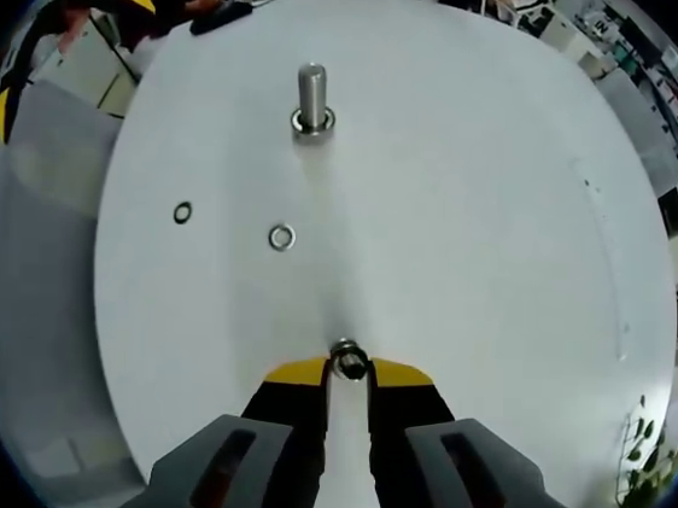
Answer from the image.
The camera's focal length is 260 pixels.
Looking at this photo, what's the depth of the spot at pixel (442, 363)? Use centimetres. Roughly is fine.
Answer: ~16 centimeters
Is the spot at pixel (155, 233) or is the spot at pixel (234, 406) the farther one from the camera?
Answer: the spot at pixel (155, 233)
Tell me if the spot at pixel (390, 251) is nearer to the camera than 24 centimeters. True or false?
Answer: true
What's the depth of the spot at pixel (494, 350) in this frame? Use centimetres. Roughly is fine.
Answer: ~16 centimeters
